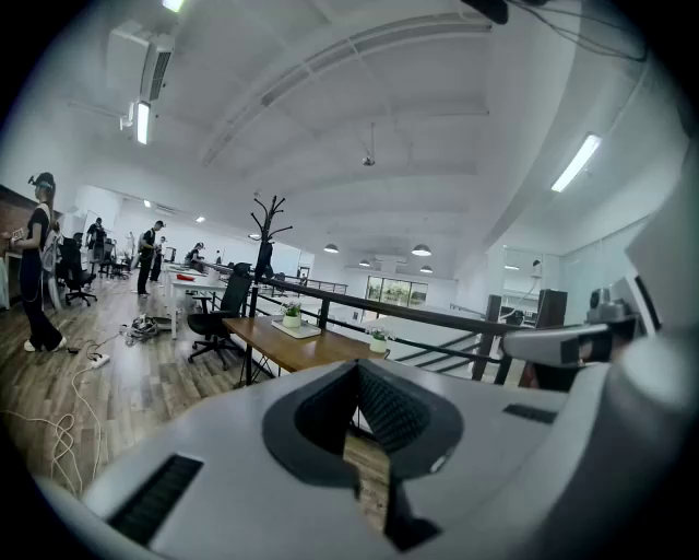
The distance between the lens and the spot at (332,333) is 47.0 inches.
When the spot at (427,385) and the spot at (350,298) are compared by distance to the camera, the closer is the spot at (427,385).
